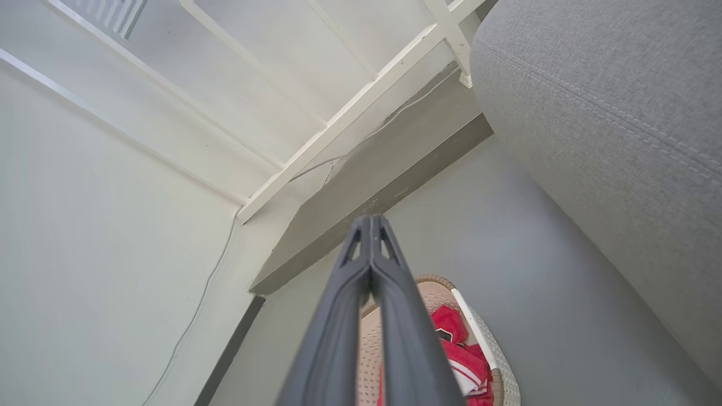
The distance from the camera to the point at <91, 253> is 71.1 centimetres.
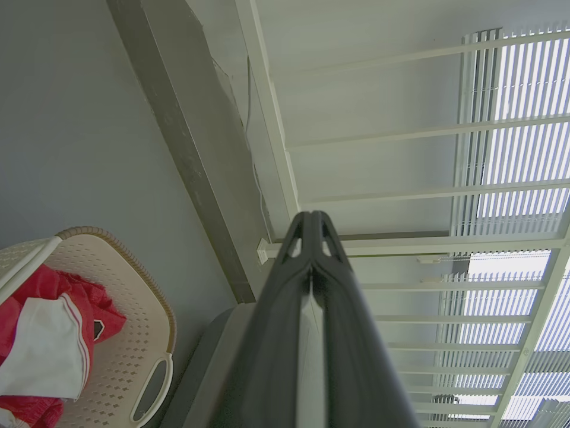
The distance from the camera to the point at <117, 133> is 58.6 centimetres.
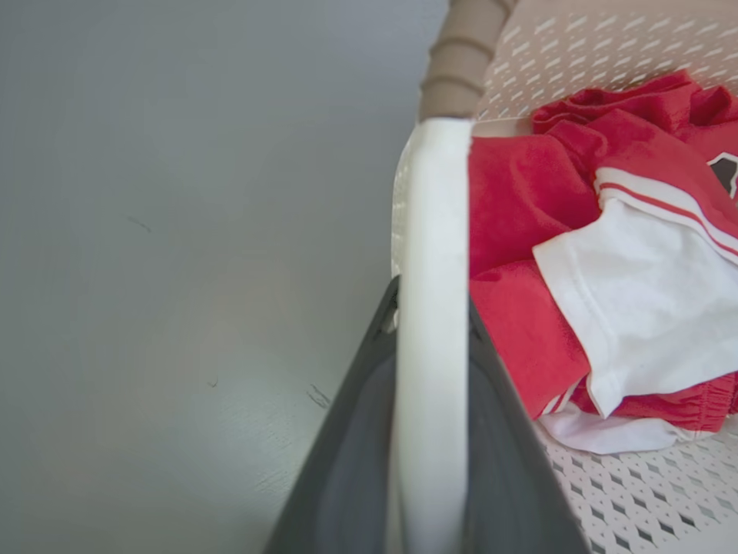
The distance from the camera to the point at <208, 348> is 23.2 centimetres.
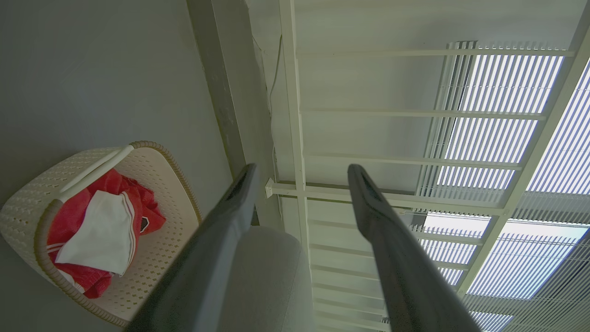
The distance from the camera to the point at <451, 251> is 104.2 centimetres.
